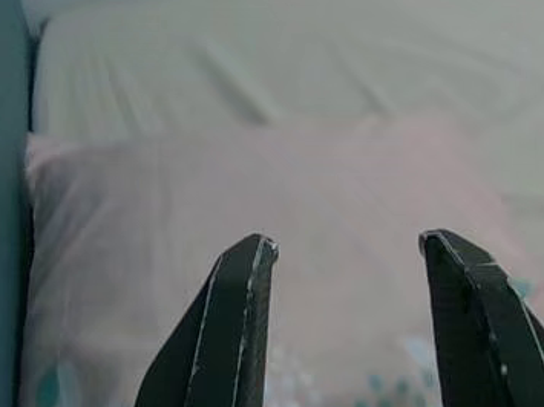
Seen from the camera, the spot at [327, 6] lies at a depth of 0.87 m.
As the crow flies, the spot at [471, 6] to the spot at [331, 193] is 0.58 m.
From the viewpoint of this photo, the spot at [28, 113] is 0.67 m away.
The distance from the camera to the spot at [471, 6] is 0.88 m.
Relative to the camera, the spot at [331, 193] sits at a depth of 0.43 m.
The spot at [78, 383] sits 0.35 m from the camera.
